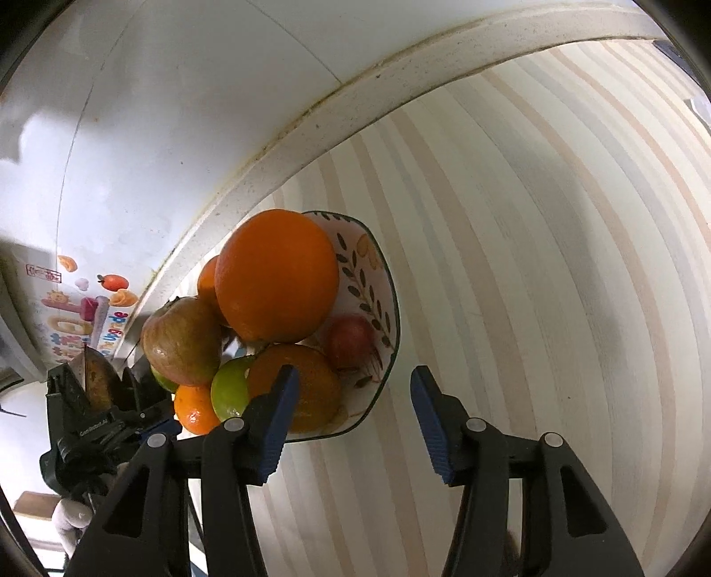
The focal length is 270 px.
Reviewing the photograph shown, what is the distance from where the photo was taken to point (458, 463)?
6.6cm

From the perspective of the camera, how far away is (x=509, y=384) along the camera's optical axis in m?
0.126

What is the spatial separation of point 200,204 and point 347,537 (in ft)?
1.187

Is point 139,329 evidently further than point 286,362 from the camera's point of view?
Yes

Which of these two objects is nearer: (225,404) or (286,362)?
(286,362)

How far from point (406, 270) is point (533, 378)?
102mm

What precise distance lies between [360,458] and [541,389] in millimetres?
124

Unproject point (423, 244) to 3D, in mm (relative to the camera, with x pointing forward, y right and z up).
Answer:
(169, 45, 37)

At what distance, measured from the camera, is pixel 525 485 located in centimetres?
5.9

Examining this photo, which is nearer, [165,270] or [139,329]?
[165,270]

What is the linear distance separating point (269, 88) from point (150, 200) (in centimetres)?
18.2

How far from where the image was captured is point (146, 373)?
0.436 metres

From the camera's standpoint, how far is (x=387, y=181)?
193 mm

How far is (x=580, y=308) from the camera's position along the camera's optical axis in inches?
4.32

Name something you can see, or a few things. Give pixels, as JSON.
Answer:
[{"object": "carton", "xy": [58, 302]}]

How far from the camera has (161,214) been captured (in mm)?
257

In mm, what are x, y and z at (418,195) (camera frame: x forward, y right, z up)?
(176, 45, 73)

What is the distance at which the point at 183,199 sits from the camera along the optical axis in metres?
0.252
